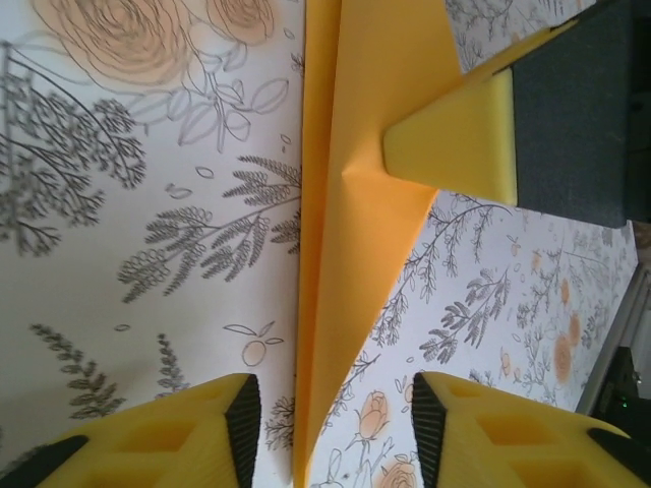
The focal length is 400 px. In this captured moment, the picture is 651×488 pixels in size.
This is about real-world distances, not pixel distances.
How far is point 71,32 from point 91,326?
7.3cm

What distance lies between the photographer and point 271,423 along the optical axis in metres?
0.128

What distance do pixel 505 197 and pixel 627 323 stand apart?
1.651 ft

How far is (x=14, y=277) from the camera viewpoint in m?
0.087

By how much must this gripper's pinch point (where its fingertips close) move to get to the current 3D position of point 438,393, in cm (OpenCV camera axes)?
(1.9, -0.6, -1.8)

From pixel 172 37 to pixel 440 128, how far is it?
0.270ft

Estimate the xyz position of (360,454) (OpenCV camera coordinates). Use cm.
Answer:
(1.2, 8.3, 15.5)

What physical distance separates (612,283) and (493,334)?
0.308 meters

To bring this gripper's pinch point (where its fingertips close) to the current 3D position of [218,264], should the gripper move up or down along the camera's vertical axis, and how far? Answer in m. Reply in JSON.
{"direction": "up", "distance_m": 0.028}

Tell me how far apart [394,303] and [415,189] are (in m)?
0.066

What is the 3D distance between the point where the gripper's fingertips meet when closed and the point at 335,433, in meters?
0.065

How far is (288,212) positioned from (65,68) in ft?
0.242

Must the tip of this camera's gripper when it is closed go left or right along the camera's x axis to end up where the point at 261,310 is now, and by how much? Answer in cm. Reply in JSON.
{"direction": "left", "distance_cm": 2.4}

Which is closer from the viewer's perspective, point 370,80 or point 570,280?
point 370,80

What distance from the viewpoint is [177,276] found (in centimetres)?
11.1

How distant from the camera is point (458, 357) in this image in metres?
0.210

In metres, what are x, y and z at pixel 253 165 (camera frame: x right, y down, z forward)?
(-0.025, -0.026, 0.131)

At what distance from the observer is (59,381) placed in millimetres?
91

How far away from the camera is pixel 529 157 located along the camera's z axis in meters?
0.102

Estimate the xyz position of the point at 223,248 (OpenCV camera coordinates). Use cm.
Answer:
(-3.2, 0.1, 12.1)

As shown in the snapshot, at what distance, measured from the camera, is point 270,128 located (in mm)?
137

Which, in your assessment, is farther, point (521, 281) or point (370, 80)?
point (521, 281)

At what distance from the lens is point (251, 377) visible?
87 mm

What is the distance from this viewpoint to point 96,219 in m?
0.098

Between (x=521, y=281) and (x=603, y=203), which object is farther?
(x=521, y=281)

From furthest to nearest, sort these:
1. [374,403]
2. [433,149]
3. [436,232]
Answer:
[436,232] → [374,403] → [433,149]

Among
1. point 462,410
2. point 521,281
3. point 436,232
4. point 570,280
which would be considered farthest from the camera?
point 570,280
